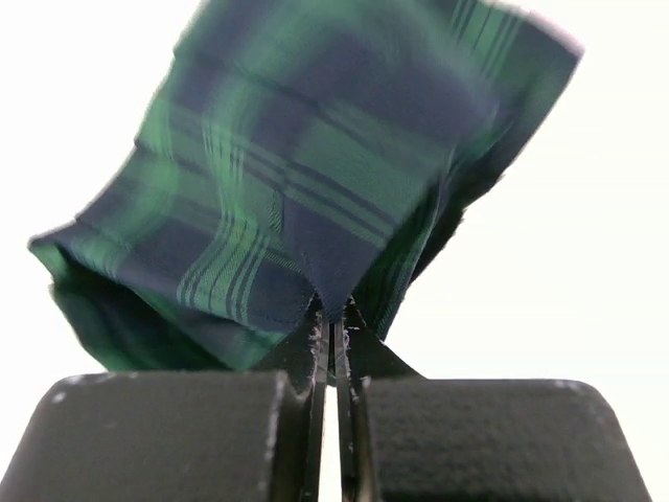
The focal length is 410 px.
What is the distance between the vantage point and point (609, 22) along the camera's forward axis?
0.30m

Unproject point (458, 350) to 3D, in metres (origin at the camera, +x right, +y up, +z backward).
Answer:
(0.094, -0.077, -0.335)

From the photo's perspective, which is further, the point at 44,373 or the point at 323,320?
the point at 44,373

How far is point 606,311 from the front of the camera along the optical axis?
1.072 feet

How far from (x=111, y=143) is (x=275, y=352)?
0.24 m

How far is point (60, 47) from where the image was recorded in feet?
0.92

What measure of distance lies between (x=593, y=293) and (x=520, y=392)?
1.121ft

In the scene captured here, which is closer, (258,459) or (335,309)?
(258,459)

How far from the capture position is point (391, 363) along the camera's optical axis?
8.9 centimetres

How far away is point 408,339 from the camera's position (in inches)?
13.13

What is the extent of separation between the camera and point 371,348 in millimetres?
98

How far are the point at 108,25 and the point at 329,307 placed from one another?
267 mm

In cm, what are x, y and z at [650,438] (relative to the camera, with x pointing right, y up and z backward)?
(24.9, -14.9, -33.7)

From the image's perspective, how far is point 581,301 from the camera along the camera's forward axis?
12.94 inches

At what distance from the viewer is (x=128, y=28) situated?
0.901 ft

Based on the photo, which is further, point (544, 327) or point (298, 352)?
point (544, 327)

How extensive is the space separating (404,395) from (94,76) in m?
0.32

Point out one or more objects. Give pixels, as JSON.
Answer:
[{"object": "green plaid skirt", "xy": [304, 188]}]
